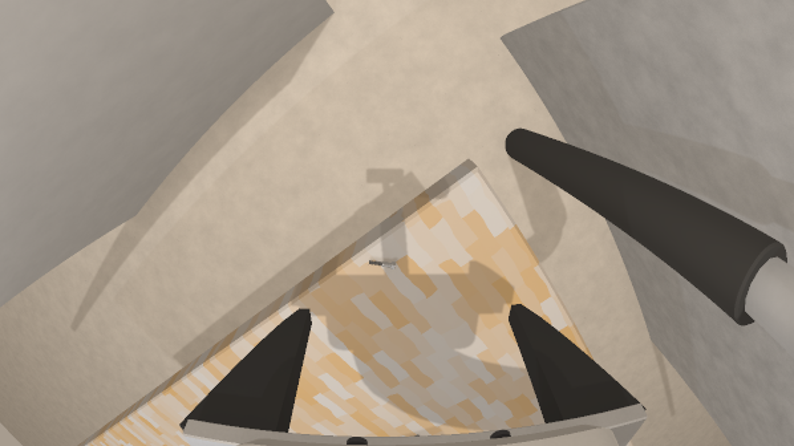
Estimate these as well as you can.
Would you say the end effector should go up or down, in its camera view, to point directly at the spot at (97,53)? Up.
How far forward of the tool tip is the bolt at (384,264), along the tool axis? 0.079 metres.
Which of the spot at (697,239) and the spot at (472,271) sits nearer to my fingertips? The spot at (472,271).
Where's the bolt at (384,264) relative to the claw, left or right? Left.
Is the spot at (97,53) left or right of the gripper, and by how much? 0.327 metres left.
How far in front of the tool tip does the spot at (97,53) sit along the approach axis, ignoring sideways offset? 0.231 metres.
